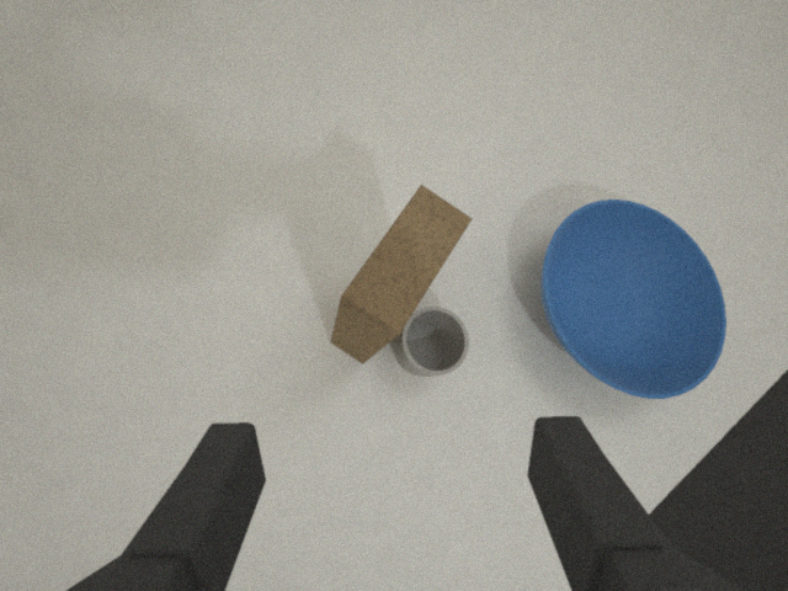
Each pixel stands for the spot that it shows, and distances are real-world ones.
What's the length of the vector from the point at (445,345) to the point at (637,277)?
18.5 cm

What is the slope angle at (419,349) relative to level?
0 degrees

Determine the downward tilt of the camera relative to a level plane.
71 degrees

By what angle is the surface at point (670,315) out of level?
46 degrees

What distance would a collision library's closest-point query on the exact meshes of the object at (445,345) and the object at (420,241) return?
0.7 cm

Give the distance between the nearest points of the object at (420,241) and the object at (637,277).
8.8 cm

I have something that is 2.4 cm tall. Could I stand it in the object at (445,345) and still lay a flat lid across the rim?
yes

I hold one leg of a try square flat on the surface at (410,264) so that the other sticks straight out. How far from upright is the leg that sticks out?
0 degrees

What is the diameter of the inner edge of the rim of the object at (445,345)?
4.0 cm

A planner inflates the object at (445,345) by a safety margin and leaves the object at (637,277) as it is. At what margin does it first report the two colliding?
6.1 cm

